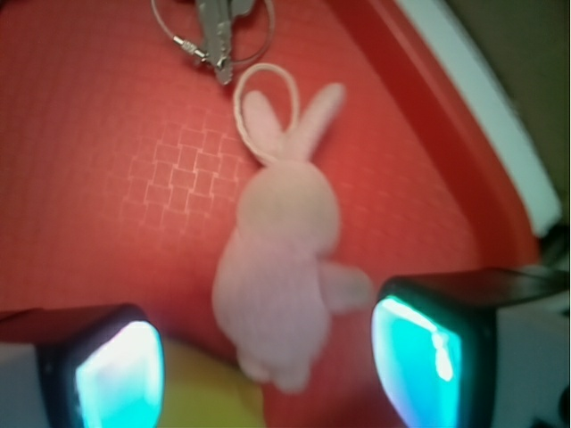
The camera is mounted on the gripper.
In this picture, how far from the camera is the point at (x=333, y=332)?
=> 12.4 centimetres
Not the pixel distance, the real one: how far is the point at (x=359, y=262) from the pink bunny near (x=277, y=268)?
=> 5.3 centimetres
